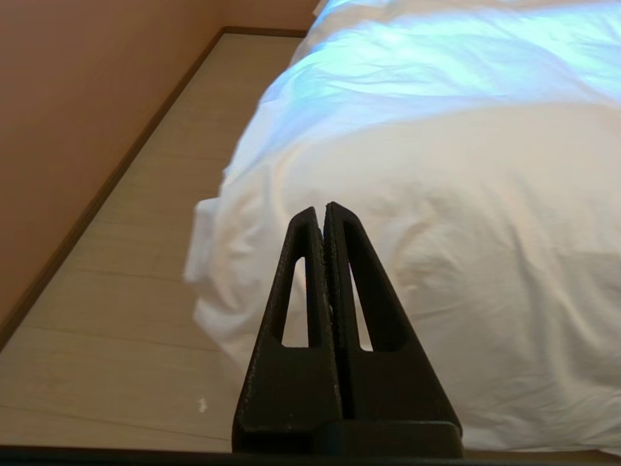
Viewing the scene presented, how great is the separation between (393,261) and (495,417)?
277 millimetres

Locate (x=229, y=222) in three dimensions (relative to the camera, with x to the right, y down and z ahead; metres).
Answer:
(-0.111, -0.014, 0.568)

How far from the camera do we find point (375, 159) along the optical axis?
0.561m

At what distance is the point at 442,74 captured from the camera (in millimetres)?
731

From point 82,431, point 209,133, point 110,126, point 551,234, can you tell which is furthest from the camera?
point 209,133

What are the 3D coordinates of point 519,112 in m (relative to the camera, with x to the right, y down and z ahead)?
(0.300, -0.174, 0.624)

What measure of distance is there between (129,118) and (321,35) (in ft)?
2.949

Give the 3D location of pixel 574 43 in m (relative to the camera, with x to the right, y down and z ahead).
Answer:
(0.527, -0.380, 0.874)

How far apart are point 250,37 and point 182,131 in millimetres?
1151

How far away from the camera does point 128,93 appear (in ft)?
4.910

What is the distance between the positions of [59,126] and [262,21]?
1.868 metres

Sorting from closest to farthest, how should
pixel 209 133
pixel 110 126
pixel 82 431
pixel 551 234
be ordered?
pixel 551 234, pixel 82 431, pixel 110 126, pixel 209 133

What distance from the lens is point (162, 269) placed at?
1188 millimetres

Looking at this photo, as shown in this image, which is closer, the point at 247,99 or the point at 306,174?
the point at 306,174

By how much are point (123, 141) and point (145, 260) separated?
20.95 inches

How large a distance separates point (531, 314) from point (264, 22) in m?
2.597

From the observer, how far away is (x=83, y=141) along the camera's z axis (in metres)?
1.248

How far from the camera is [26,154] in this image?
3.313ft

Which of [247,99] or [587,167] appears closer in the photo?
[587,167]

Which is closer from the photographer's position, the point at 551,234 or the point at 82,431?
the point at 551,234

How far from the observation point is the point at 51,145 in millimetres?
1101

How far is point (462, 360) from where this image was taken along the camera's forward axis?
1.896 ft

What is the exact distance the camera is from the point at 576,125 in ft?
1.999
